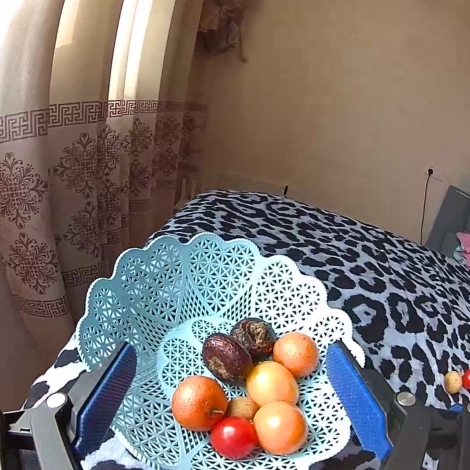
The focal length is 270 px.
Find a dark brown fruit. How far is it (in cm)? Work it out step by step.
Location: (225, 357)
Endpoints: (206, 339), (245, 376)
Span in pixels = sqrt((245 - 206)^2 + (376 - 339)^2) = 54 px
Physical span ≈ 4.0 cm
Depth = focal length * physical span / span in pixels = 270 * 4.0 / 54 = 20.0 cm
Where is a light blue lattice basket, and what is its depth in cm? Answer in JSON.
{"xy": [166, 294], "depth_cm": 24.3}
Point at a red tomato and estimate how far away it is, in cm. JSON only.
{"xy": [232, 439], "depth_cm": 14.3}
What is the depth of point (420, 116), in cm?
118.8
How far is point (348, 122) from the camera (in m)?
1.340
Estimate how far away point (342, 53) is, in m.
1.108
